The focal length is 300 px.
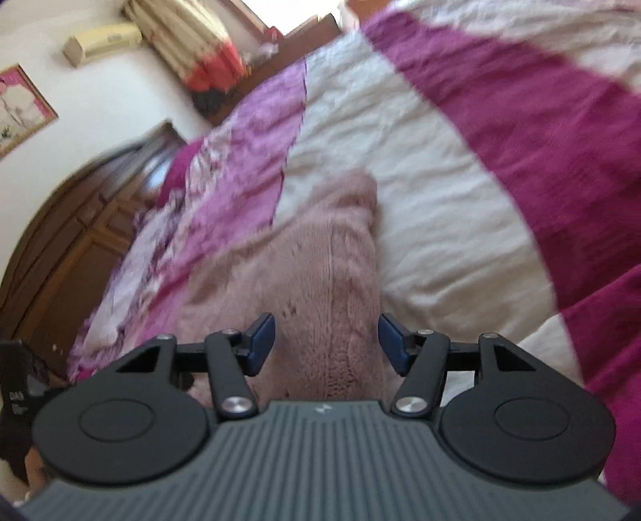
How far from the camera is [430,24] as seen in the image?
62.4 cm

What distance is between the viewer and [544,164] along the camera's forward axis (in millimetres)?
165

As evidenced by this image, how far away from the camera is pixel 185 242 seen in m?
0.79

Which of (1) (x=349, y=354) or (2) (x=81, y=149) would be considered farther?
(2) (x=81, y=149)

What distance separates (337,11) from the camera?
1.66 metres

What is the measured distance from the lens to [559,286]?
0.392 ft

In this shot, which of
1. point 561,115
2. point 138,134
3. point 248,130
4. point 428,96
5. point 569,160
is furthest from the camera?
point 138,134

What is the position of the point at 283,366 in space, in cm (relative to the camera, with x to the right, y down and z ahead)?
(-2.1, 6.0, 14.2)

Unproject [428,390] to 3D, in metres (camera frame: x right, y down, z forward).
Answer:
(0.024, 0.034, 0.061)

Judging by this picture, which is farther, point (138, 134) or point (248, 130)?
point (138, 134)

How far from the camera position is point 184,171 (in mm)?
1291

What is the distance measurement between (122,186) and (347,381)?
1839mm

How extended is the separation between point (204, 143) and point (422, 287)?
154.4cm

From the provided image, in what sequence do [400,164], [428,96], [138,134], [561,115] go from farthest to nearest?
[138,134] → [428,96] → [400,164] → [561,115]

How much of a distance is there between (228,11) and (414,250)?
3.05 m

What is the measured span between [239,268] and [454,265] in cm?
21.2

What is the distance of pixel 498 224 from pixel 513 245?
21 millimetres

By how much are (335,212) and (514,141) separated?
169 mm

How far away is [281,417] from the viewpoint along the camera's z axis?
53mm

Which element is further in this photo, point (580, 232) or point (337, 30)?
point (337, 30)

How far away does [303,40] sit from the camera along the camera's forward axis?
1.91 meters

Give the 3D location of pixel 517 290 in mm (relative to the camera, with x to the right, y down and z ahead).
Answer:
(104, 23, 137)

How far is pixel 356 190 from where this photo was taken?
248 mm
